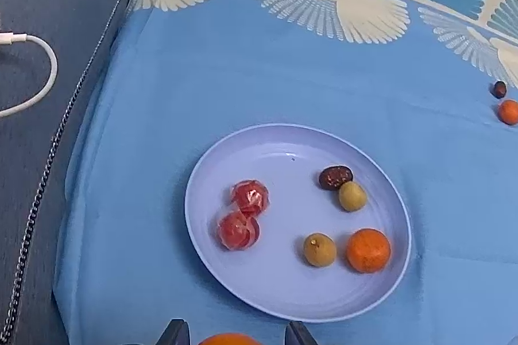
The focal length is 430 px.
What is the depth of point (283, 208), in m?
0.373
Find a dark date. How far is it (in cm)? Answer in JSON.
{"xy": [334, 177], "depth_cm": 38.3}
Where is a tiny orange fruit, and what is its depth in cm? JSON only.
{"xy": [509, 112], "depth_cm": 48.9}
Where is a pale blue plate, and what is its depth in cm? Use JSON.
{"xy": [281, 148], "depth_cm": 40.1}
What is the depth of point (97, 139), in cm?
37.3
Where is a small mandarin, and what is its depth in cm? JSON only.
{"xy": [368, 249], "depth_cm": 33.5}
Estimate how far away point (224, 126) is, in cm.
42.2
